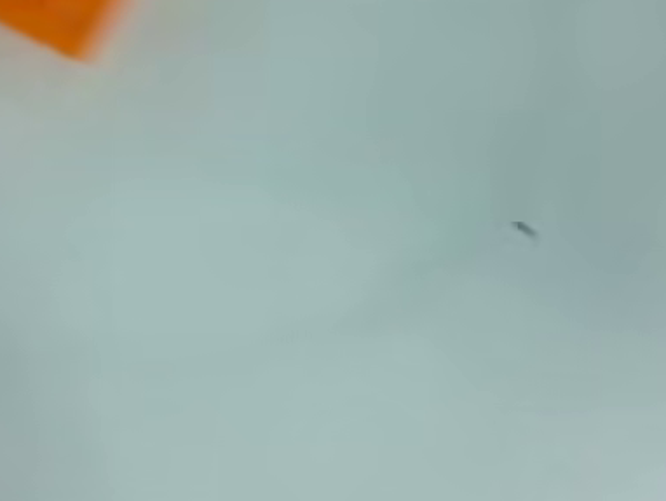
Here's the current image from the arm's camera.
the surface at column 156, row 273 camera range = 357 millimetres.
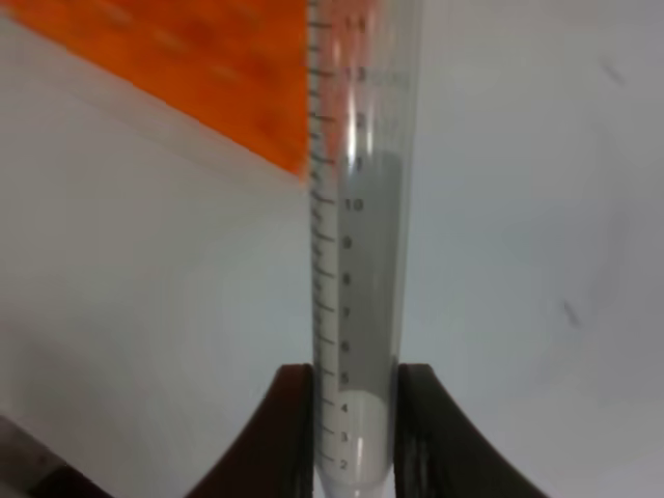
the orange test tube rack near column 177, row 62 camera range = 349 millimetres.
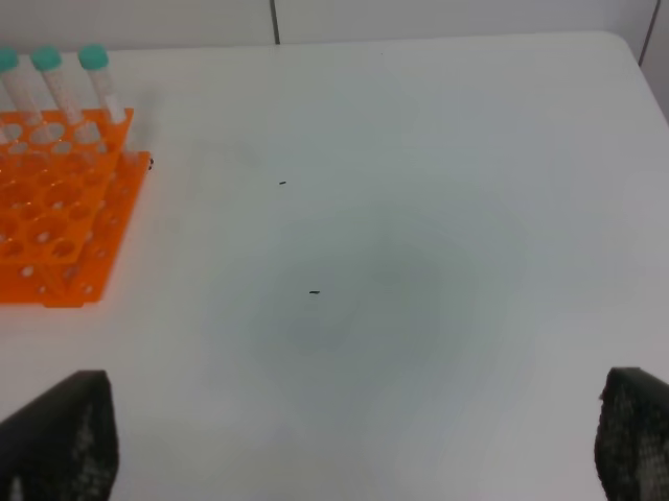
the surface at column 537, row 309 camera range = 457 millimetres.
